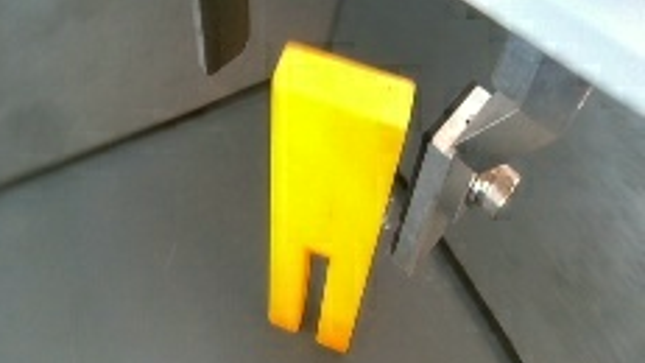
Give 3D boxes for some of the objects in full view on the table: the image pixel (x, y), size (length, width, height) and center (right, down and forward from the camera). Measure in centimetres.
- yellow block: [339, 127], [5.1, 2.2, 15.0], [0.0, 2.7, 22.6] cm

